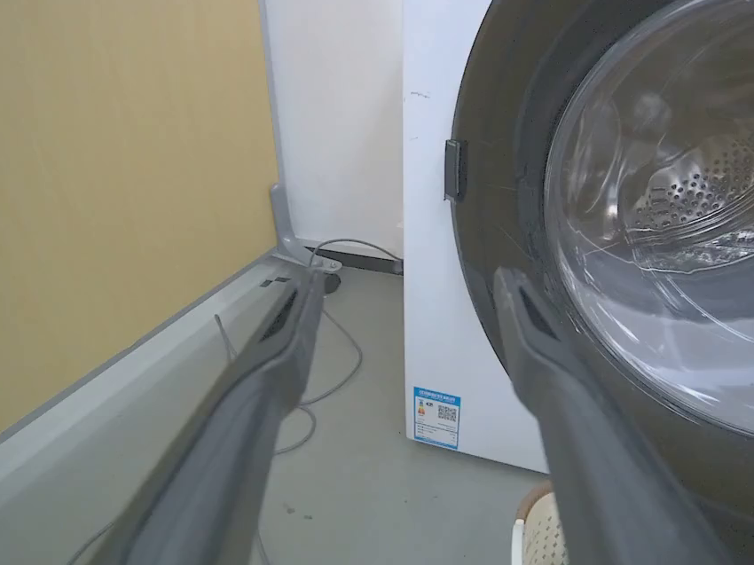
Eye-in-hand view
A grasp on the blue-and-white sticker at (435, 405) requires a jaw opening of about 6.8 cm.
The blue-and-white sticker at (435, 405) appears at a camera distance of 62.2 cm.
